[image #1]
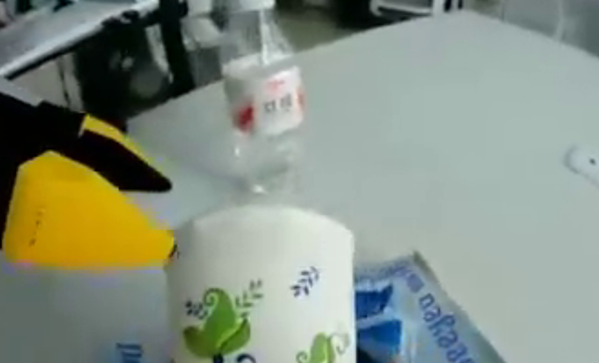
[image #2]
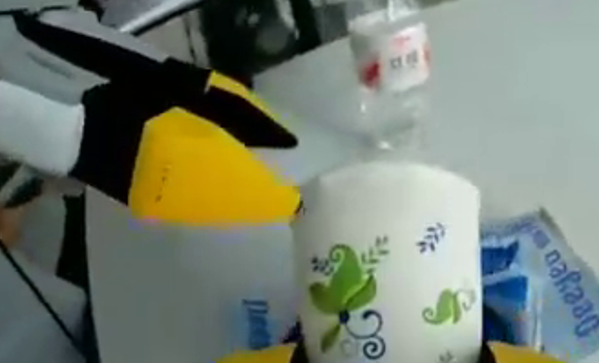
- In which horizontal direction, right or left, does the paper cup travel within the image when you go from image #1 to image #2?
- right
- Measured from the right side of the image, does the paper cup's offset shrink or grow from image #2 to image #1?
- grow
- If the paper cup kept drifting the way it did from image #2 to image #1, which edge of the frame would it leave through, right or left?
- left
